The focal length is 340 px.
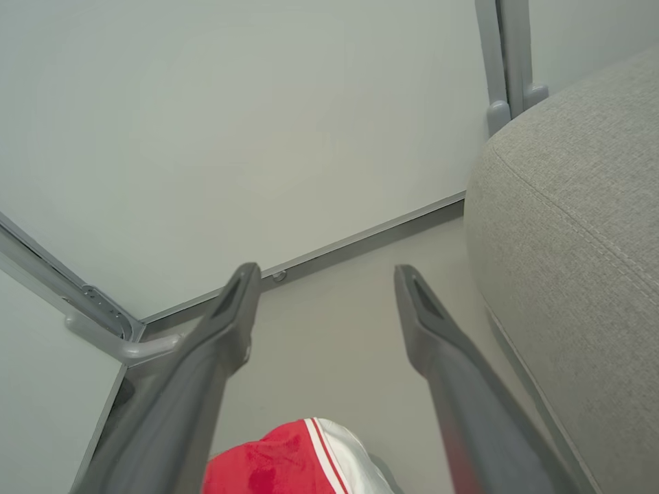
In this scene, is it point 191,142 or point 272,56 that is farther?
point 191,142

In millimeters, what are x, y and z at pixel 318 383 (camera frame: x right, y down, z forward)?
(-20, 253, 621)

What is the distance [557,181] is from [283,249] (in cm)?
57.2

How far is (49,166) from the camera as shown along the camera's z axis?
59.5 cm

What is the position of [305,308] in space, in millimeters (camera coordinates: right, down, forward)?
(-56, 141, 773)

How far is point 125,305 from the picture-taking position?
835 mm

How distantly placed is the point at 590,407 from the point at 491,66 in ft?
1.76

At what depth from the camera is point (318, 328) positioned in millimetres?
715

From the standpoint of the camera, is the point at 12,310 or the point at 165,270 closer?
the point at 12,310

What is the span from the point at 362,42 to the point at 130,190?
0.51 meters

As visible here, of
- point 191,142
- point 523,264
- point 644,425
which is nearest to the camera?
point 644,425

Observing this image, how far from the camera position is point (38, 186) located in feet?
2.02

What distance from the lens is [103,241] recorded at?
0.71 metres

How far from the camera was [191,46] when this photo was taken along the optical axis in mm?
506

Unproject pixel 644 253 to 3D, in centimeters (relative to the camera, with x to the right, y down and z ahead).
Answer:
(19.3, 0.4, 20.8)

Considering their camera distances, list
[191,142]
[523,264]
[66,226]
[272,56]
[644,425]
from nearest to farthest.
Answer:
1. [644,425]
2. [523,264]
3. [272,56]
4. [191,142]
5. [66,226]

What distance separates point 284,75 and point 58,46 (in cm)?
34.8

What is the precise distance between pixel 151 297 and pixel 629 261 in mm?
888

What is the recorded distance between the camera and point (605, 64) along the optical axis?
57.8 centimetres

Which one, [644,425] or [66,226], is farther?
[66,226]

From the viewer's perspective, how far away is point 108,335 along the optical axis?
0.73 meters

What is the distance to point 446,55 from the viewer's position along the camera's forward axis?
552mm

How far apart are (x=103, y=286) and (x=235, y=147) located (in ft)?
1.63
